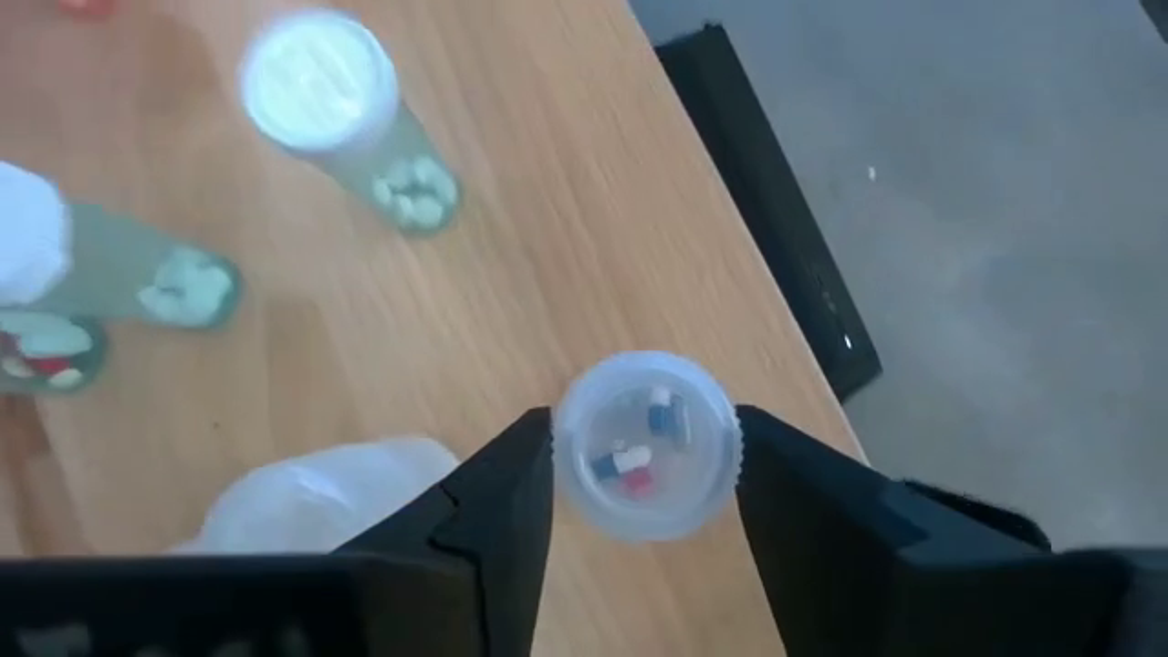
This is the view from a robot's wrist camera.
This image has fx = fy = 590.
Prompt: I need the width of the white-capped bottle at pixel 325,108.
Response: 2.3 centimetres

